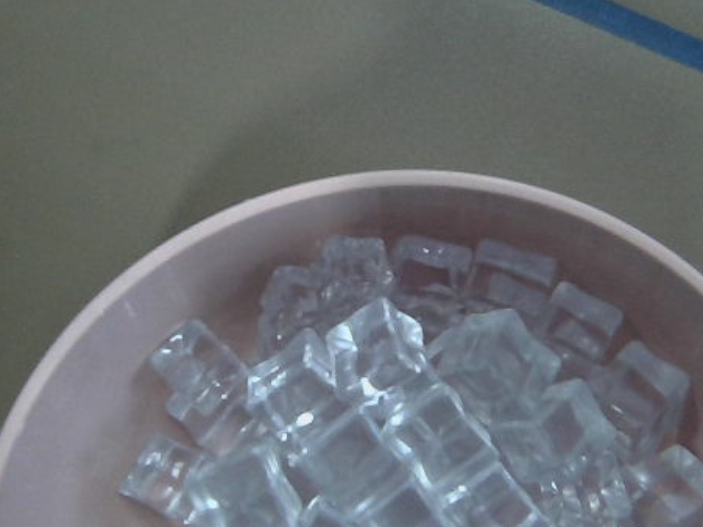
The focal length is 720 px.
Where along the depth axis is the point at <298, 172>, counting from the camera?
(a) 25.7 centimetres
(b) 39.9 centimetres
a
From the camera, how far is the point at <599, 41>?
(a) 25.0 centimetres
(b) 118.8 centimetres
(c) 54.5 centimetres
a
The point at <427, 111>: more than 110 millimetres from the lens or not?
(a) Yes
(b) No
a
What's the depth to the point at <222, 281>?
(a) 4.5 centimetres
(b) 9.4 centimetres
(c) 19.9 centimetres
c
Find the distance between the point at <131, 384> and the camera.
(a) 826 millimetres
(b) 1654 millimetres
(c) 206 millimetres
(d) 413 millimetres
c
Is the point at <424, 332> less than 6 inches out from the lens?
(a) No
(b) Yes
a
